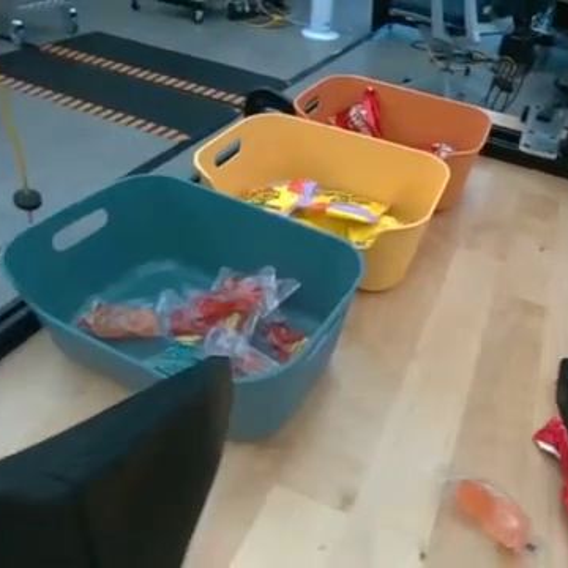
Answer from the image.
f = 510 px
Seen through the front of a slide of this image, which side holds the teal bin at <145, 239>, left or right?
left

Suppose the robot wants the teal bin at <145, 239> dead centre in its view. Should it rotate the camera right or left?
left

